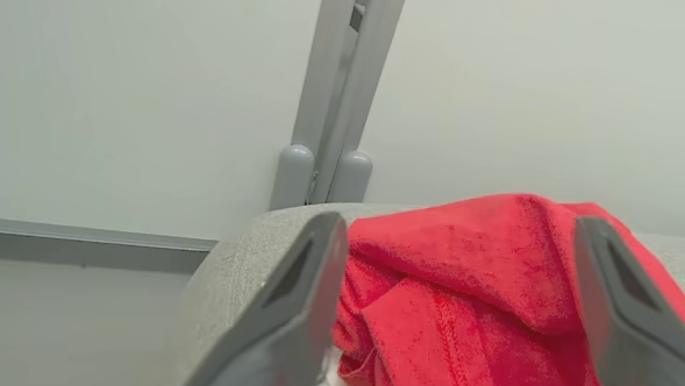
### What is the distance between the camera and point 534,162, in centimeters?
Point 534,162 sits about 75.7 cm away.

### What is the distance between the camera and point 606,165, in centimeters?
Point 606,165 sits about 76.8 cm away.

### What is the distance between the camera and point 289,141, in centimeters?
Point 289,141 sits about 72.1 cm away.

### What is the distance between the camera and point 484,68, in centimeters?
Point 484,68 sits about 68.3 cm away.

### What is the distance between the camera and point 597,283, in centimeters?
Point 597,283 sits about 8.6 cm away.

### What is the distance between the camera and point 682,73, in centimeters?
Point 682,73 sits about 69.3 cm away.

